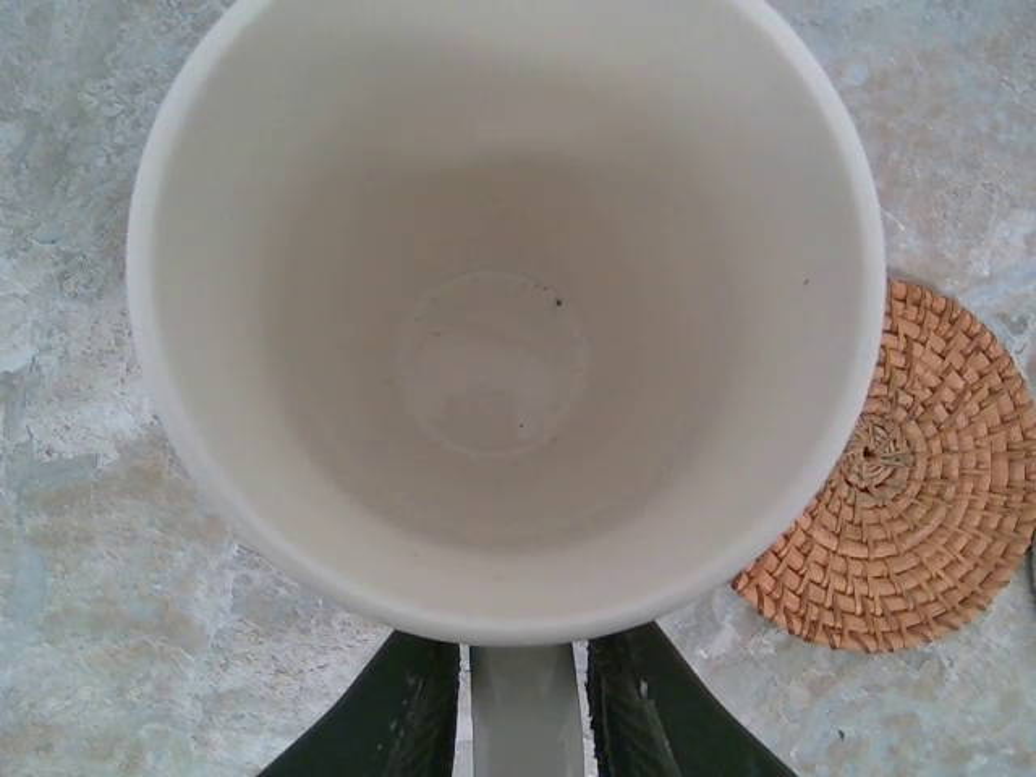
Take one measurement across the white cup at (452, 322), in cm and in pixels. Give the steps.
Actual span ≈ 7.9 cm
Edges: (133, 322), (879, 322)
Span in the image = 879 - 133 = 746 px
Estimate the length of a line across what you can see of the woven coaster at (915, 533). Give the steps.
Actual span ≈ 10.1 cm
Edges: (837, 646), (998, 343)
Span in the image = √((998 - 837)² + (646 - 343)²) = 343 px
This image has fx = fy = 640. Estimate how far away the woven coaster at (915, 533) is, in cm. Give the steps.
Depth = focal length × actual span / span in the image = 640 × 10.1 / 343 = 18.8 cm
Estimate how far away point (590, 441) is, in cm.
12.2
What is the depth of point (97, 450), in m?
0.172
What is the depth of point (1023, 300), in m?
0.194
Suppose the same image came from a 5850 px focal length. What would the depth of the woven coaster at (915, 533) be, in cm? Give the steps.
Depth = focal length × actual span / span in the image = 5850 × 10.1 / 343 = 172.3 cm
